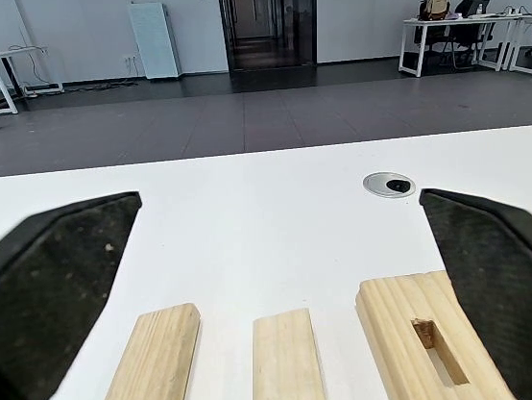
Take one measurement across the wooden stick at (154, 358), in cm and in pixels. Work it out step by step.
Real size ≈ 3.8 cm
Opposite edges: (124, 352), (190, 366)
Apparent size = √((190 − 124)² + (366 − 352)²) = 67 px
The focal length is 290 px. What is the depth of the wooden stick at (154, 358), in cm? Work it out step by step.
Depth = focal length × real size / apparent size = 290 × 3.8 / 67 = 16.4 cm
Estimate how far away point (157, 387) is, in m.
0.15
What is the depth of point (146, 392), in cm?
15.1
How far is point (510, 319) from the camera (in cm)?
5.7
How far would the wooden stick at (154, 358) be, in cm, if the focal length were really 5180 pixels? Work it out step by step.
Depth = focal length × real size / apparent size = 5180 × 3.8 / 67 = 293.8 cm
